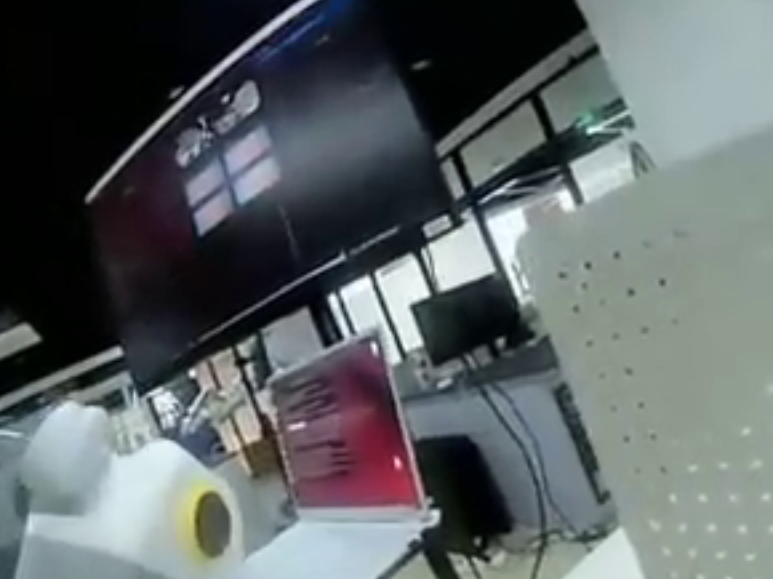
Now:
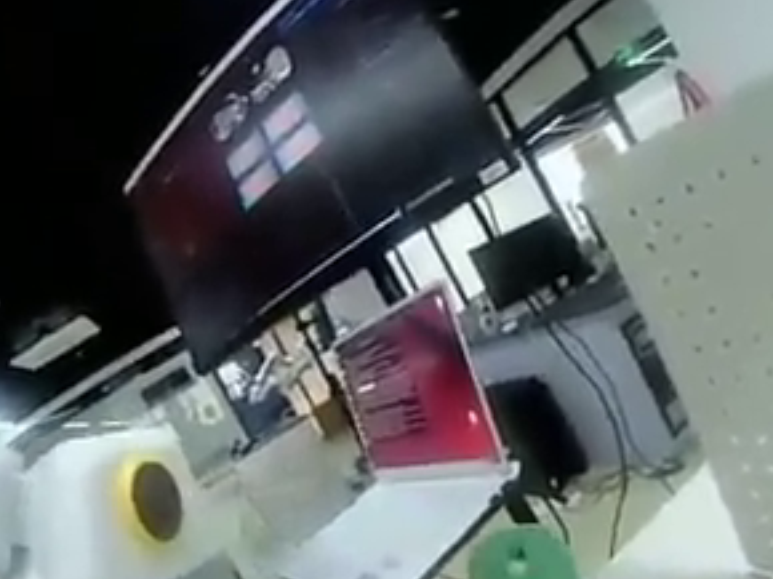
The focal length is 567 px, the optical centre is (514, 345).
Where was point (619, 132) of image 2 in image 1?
[571, 198]
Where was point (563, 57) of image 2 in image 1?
[524, 120]
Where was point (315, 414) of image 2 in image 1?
[245, 452]
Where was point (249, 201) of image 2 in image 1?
[202, 228]
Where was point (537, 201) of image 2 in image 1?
[482, 260]
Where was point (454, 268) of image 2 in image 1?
[394, 318]
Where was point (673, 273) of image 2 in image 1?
[595, 334]
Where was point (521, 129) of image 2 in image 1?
[475, 188]
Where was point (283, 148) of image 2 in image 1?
[242, 180]
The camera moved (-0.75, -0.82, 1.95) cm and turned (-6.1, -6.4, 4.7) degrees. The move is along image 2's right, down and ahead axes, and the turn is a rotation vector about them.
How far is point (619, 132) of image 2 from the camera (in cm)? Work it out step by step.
In image 1: (571, 198)
Lens distortion: too large to triangulate
Depth by eye ≈ 405.6 cm
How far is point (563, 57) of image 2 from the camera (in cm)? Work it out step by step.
In image 1: (524, 120)
Lens distortion: too large to triangulate
Depth by eye ≈ 399.5 cm
